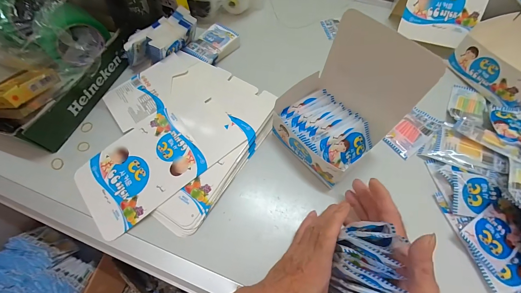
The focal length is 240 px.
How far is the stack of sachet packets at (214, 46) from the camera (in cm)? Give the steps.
Opposite edges: (181, 49), (239, 36)
Actual size ≈ 12.5 cm
Size in the image = √((239 − 181)² + (49 − 36)²) = 59 px
Depth = focal length × actual size ÷ size in the image = 240 × 12.5 ÷ 59 = 50.8 cm
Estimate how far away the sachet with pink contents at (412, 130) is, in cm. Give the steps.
Opposite edges: (430, 114), (394, 151)
Actual size ≈ 9.0 cm
Size in the image = √((430 − 394)² + (151 − 114)²) = 52 px
Depth = focal length × actual size ÷ size in the image = 240 × 9.0 ÷ 52 = 41.5 cm
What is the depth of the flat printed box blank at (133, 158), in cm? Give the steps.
Opposite edges: (83, 199), (181, 122)
Actual size ≈ 20.5 cm
Size in the image = √((181 − 83)² + (199 − 122)²) = 125 px
Depth = focal length × actual size ÷ size in the image = 240 × 20.5 ÷ 125 = 39.4 cm
